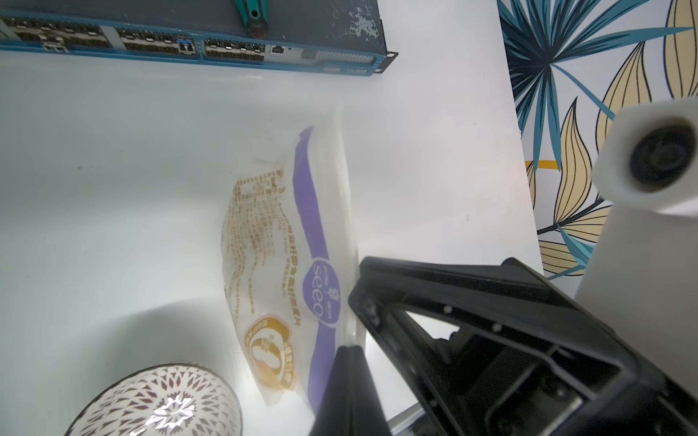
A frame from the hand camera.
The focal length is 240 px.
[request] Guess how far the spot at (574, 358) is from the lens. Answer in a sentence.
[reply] The estimated depth of the spot at (574, 358) from the camera is 2.9in.
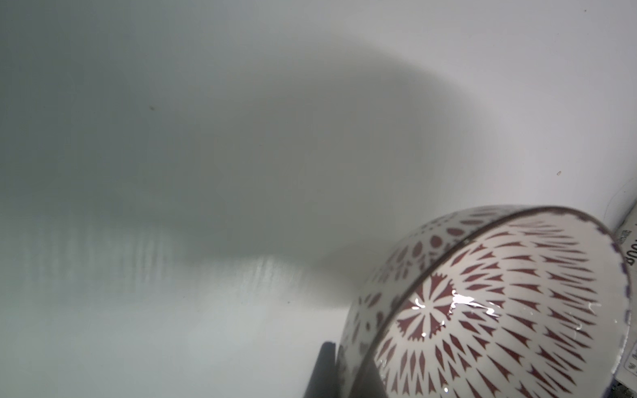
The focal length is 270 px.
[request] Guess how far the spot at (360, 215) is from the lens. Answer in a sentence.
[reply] The estimated depth of the spot at (360, 215) from the camera is 5.4in.
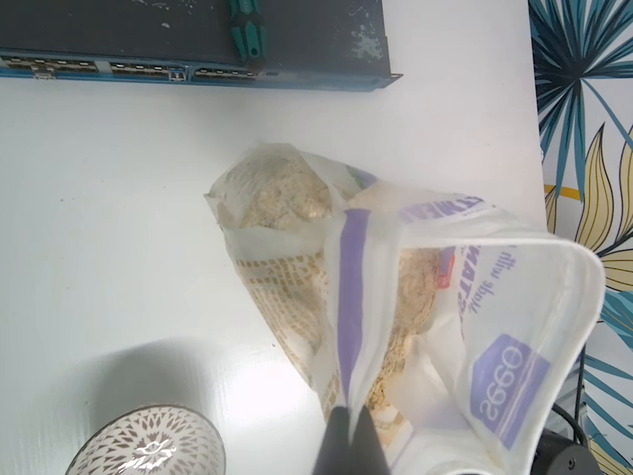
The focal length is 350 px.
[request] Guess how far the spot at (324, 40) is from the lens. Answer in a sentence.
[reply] The estimated depth of the spot at (324, 40) from the camera is 14.0in.
